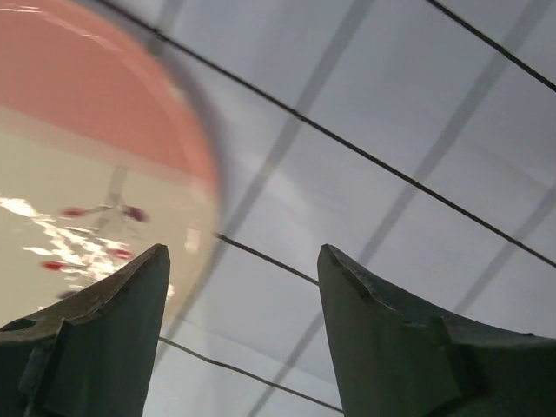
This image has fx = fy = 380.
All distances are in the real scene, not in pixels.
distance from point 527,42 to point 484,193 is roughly 3.3 inches
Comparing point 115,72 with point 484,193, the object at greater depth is point 484,193.
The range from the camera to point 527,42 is 8.3 inches.
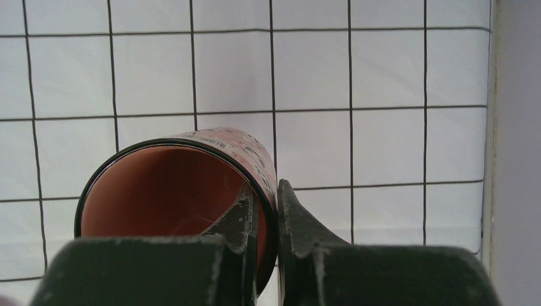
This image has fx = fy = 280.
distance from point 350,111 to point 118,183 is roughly 9.3 inches
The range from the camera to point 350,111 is 11.6 inches.
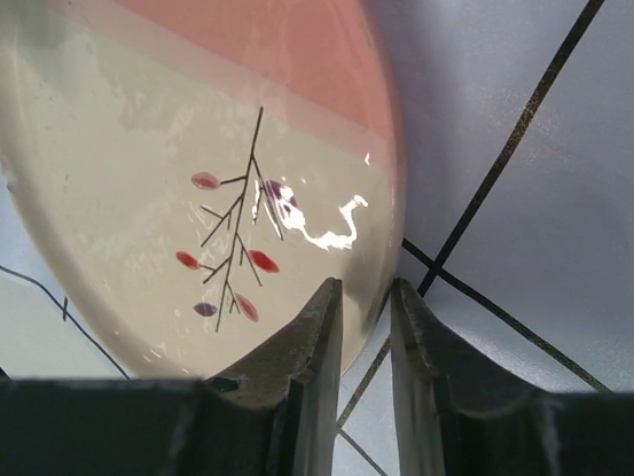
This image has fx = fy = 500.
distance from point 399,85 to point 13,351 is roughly 13.7 inches
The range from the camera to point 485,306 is 5.3 inches.
